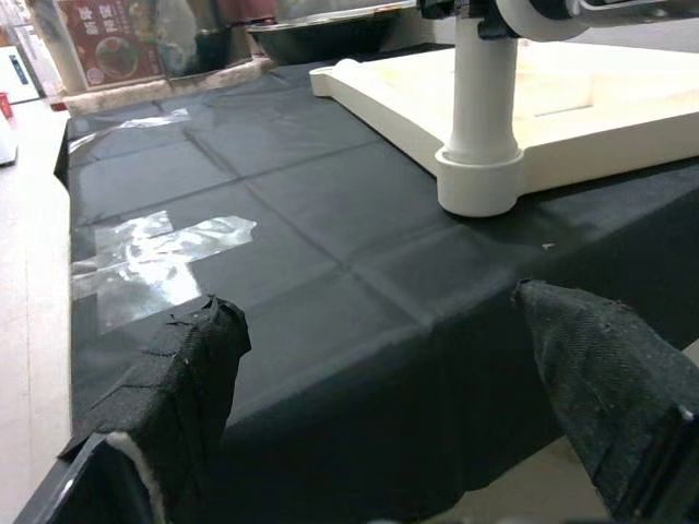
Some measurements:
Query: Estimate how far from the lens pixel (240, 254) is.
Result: Roughly 0.299 meters.
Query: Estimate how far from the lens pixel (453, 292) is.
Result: Roughly 0.241 meters.
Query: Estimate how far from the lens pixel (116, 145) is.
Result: Roughly 0.584 meters.
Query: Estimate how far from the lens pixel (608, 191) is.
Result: Roughly 0.319 meters.
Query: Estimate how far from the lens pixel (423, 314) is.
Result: Roughly 0.227 meters.
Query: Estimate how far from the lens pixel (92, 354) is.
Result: Roughly 0.223 meters.
